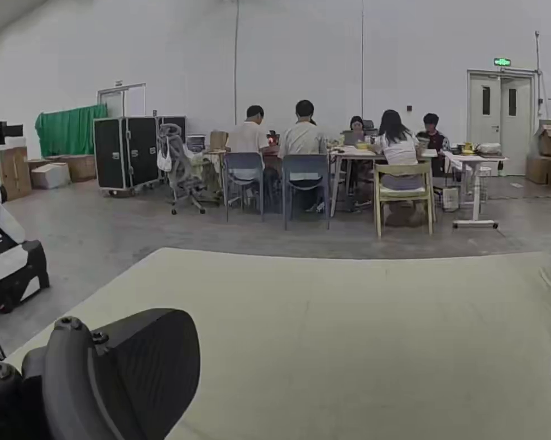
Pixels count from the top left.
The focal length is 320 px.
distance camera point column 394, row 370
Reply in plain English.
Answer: 0.74 meters or so.
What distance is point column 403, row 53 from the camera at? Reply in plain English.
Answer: Looks like 4.88 meters.
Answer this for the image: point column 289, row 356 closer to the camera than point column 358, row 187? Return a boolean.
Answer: True
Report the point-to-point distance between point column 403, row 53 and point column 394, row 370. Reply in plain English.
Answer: It comes to 5.74 meters.
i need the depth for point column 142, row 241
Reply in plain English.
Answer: It's about 3.27 meters away.
